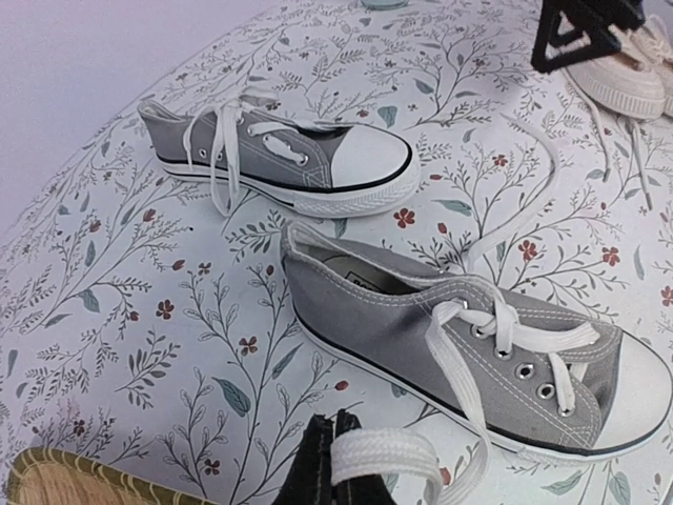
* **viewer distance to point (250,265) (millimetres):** 264
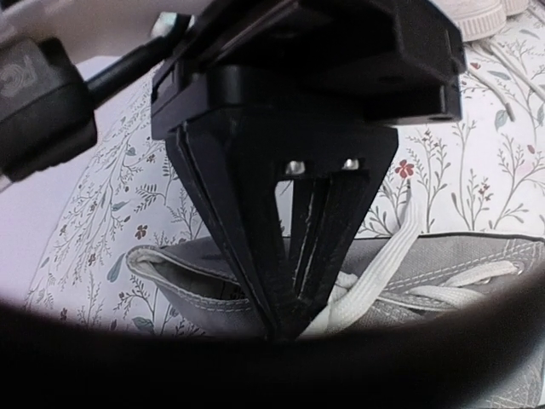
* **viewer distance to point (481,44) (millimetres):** 211
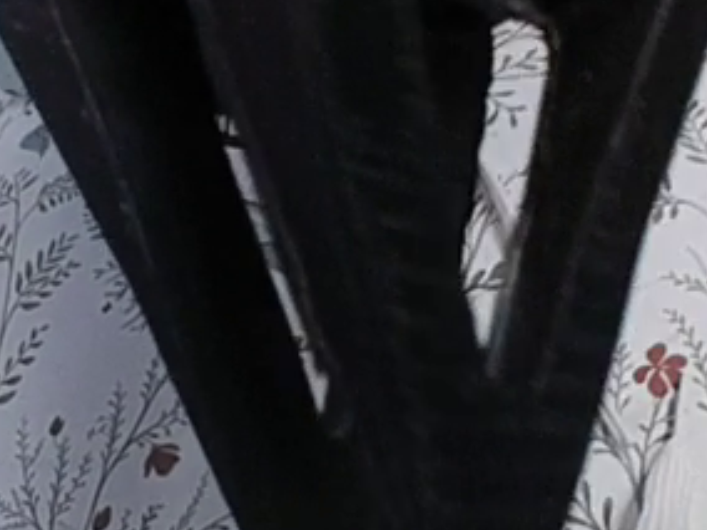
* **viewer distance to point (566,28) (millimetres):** 86
